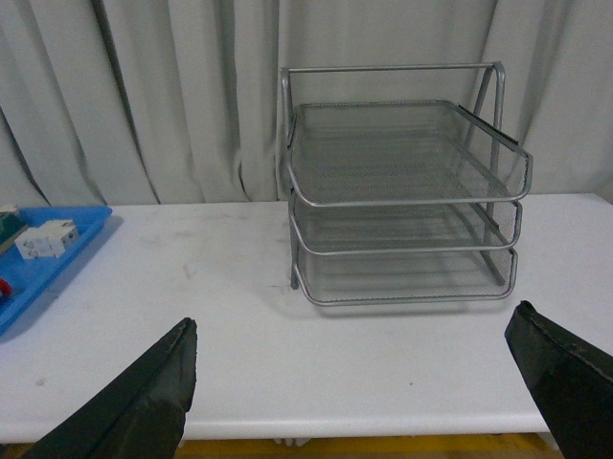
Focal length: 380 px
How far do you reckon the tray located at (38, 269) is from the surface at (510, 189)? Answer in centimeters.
Looks like 66.8 centimetres.
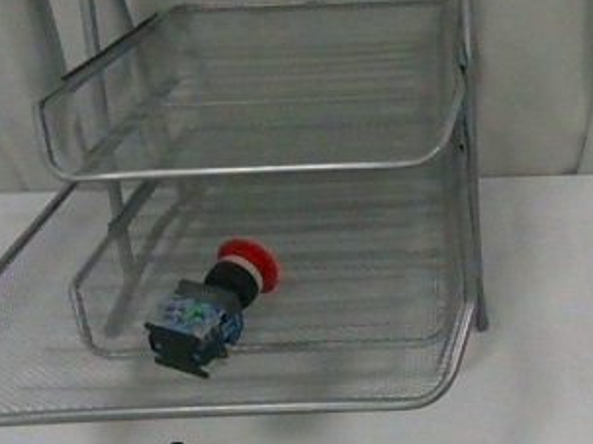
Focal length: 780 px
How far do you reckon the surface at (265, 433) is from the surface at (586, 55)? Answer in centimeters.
Looks like 44.4 centimetres.
